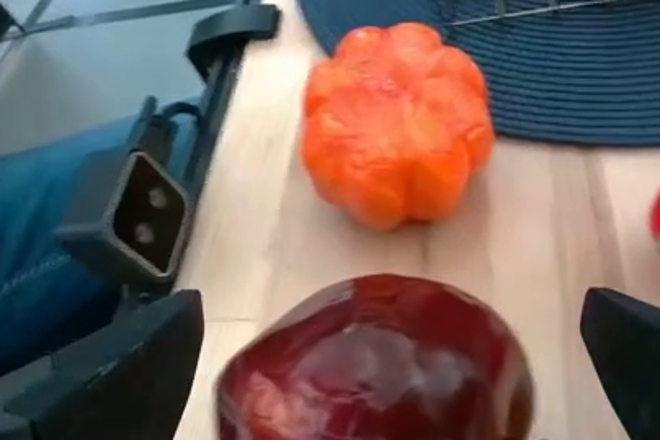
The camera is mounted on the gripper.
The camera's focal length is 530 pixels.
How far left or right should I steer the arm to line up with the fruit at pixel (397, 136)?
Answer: 0.9 cm right
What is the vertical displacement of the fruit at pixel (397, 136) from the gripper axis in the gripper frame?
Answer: 1.7 cm up
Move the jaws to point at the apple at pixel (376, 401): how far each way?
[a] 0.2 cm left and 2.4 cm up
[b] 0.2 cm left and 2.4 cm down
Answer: b
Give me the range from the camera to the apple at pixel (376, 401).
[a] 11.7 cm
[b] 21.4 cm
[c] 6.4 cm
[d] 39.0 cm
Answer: a
